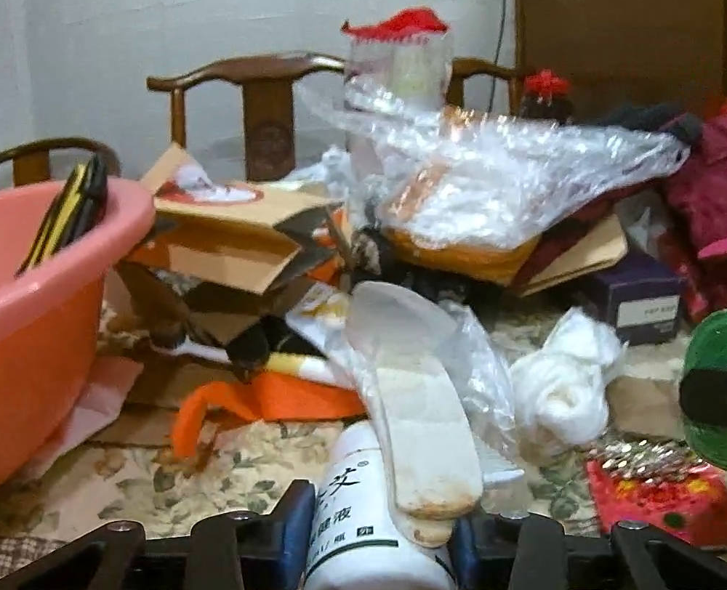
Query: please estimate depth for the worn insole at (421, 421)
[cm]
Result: The worn insole at (421, 421) sits about 14.1 centimetres away.
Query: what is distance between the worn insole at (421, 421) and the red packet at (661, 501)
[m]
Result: Close to 0.128 metres.
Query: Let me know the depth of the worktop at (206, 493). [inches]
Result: It's roughly 8.3 inches from the lens.
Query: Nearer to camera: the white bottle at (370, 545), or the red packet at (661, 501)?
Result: The closer one is the white bottle.
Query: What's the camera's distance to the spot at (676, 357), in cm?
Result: About 29.8 centimetres.
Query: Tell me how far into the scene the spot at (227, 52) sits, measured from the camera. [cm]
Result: I'd estimate 135.4 centimetres.
